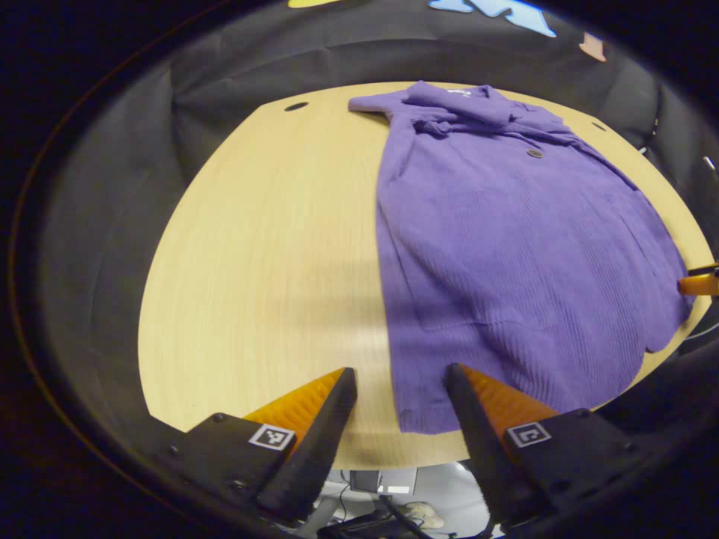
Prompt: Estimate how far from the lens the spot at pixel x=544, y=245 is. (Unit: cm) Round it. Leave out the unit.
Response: 15

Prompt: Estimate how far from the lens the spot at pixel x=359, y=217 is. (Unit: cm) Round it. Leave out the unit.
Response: 20

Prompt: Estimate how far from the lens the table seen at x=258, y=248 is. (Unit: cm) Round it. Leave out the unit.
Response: 20

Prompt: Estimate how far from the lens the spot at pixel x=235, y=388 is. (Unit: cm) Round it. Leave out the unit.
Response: 15

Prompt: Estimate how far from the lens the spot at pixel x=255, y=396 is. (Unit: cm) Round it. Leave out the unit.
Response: 14

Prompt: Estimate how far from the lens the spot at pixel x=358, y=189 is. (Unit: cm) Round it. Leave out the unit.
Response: 22

